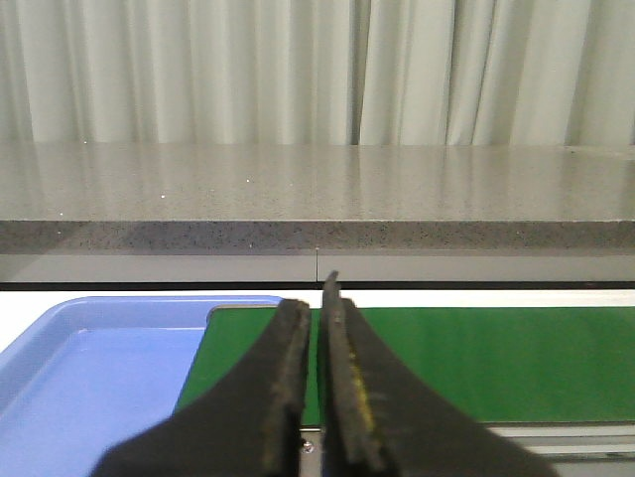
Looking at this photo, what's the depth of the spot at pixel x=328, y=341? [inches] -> 3.8 in
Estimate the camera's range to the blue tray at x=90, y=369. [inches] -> 18.3 in
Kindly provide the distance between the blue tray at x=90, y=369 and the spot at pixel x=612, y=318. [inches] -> 18.7 in
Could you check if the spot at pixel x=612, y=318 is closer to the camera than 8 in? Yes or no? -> no
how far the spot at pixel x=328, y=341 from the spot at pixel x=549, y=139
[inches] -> 48.5 in
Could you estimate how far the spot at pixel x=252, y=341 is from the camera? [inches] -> 15.4 in
